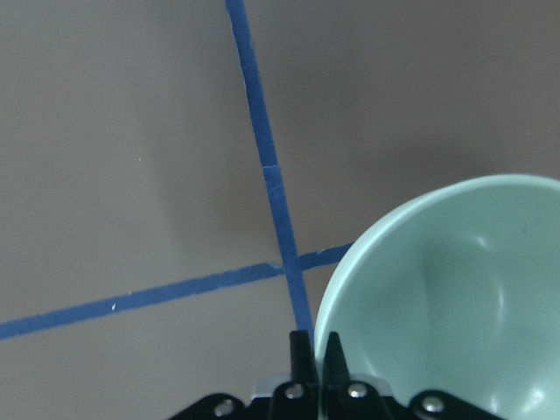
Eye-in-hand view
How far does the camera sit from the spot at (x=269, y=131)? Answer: Estimated at 23.1 centimeters.
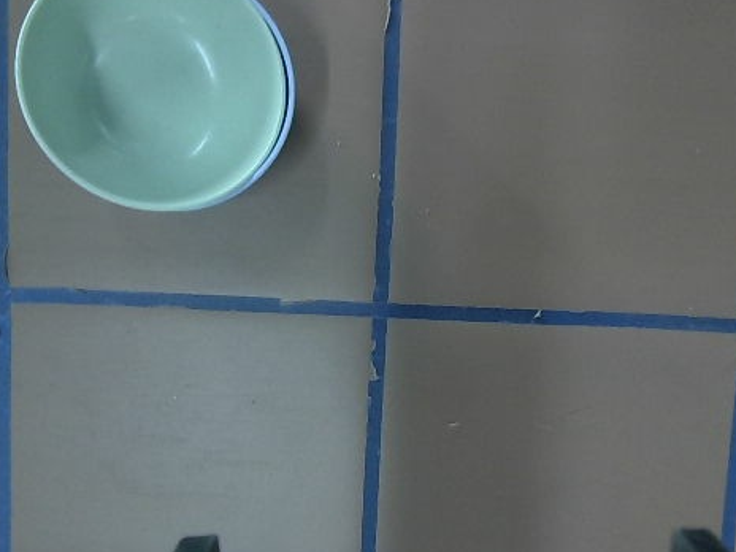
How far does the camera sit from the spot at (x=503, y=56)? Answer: Estimated at 46.2 centimeters.
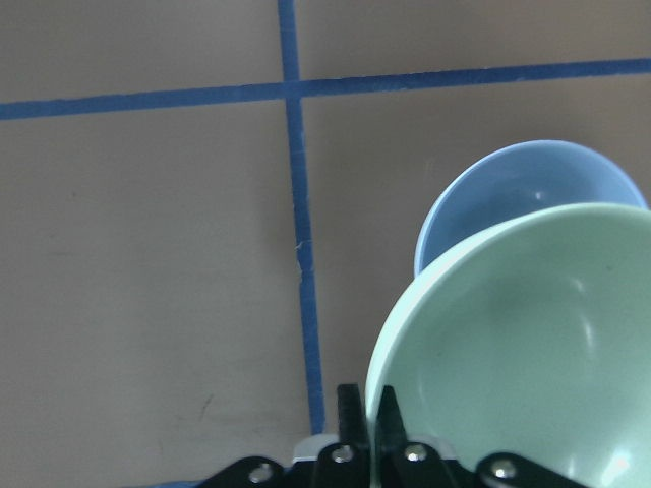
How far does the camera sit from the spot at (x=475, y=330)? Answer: Estimated at 18.2 centimeters.
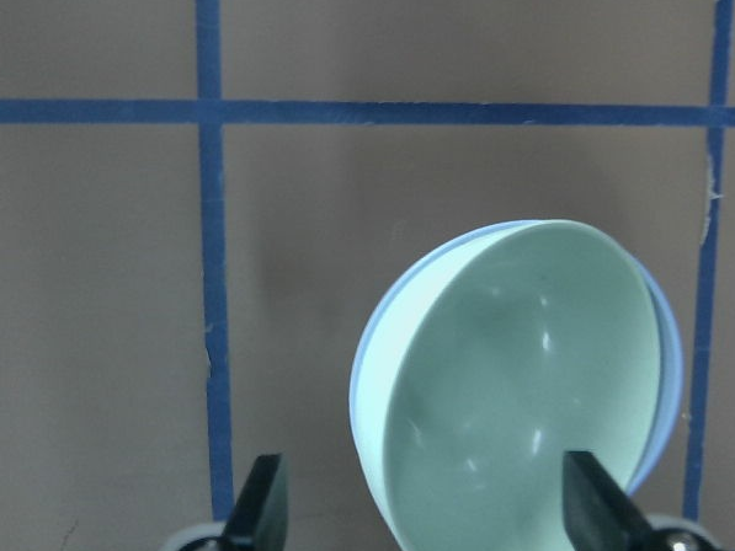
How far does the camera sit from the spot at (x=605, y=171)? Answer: Estimated at 27.4 centimeters.
